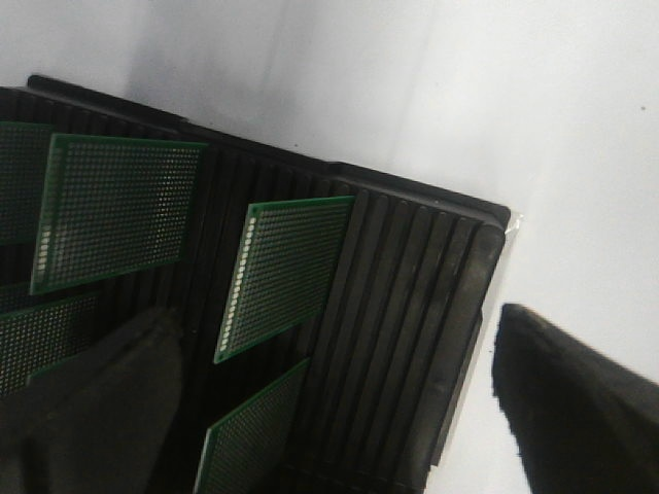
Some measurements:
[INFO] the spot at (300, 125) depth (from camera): 10.6 inches
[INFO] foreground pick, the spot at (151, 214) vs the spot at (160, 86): The spot at (151, 214)
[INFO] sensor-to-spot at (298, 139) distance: 10.6 inches
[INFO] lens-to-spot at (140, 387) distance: 3.6 inches
